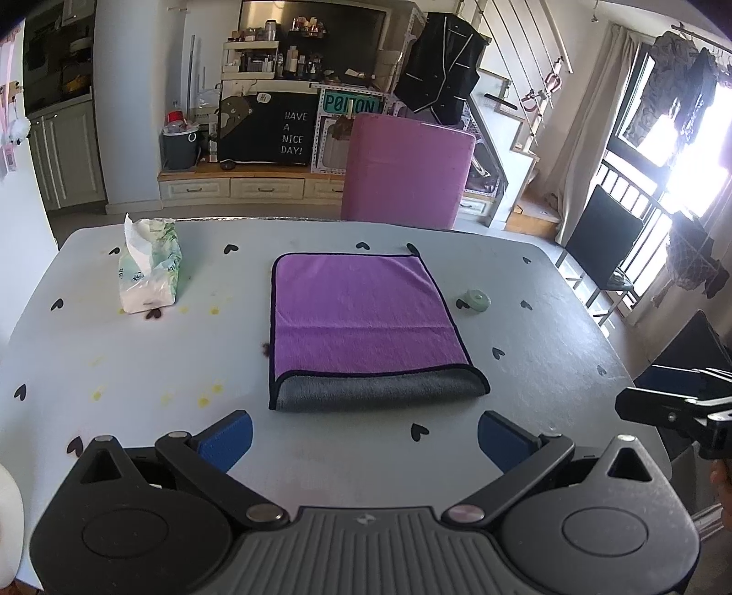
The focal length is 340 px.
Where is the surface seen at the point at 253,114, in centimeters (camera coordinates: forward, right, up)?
(171.9, -68.6, 136.1)

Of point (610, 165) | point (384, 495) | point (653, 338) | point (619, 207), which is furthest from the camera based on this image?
point (610, 165)

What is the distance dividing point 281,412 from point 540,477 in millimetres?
372

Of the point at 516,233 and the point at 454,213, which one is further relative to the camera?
the point at 516,233

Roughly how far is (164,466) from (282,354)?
384mm

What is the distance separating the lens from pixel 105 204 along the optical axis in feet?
6.000

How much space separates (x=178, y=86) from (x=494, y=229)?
2.685 m

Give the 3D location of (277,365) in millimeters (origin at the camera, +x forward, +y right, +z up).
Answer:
(448, -117, -42)

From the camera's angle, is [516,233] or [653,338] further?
[516,233]

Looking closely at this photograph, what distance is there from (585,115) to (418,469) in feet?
10.797

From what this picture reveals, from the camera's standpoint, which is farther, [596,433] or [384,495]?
[596,433]

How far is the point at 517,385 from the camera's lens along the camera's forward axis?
20.05 inches

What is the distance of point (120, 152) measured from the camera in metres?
1.563

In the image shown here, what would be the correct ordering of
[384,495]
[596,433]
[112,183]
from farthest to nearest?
[112,183]
[596,433]
[384,495]

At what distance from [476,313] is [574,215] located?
2749 millimetres

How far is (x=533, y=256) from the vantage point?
81.0cm

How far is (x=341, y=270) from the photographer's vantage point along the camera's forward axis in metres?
0.607

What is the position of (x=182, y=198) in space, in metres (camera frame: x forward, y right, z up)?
(1.953, -1.236, 0.919)

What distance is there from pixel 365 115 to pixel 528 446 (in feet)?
6.463

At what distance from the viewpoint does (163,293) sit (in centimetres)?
45.6

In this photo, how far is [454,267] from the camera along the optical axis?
693 millimetres

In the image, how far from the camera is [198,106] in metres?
1.863

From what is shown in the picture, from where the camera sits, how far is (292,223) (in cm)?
69.1
